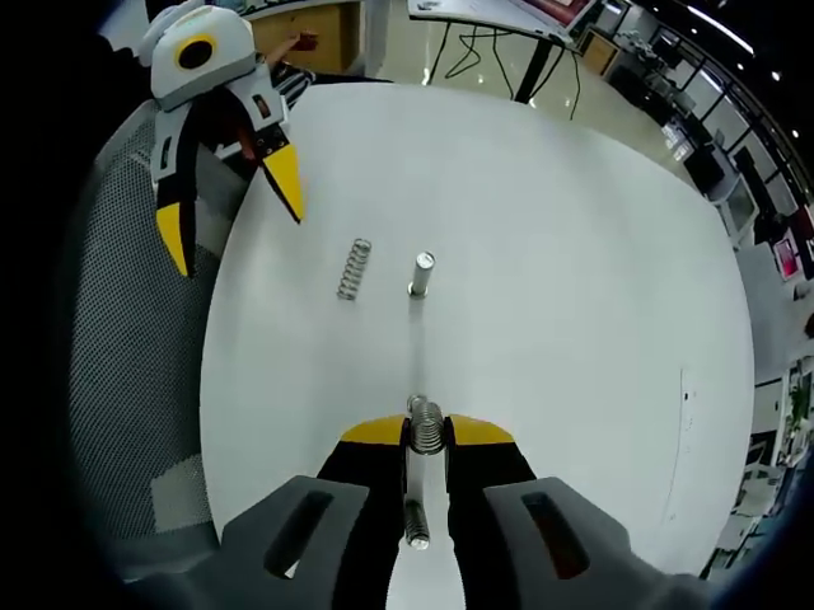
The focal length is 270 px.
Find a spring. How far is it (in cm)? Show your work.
Location: (360, 250)
Edges: (344, 299), (364, 238)
Size in the image = √((364 - 344)² + (299 - 238)²) = 64 px
Physical size ≈ 5.6 cm
Depth = focal length · physical size / size in the image = 270 · 5.6 / 64 = 23.6 cm
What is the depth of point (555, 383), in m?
0.213
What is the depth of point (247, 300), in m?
0.208
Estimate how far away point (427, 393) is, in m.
0.201
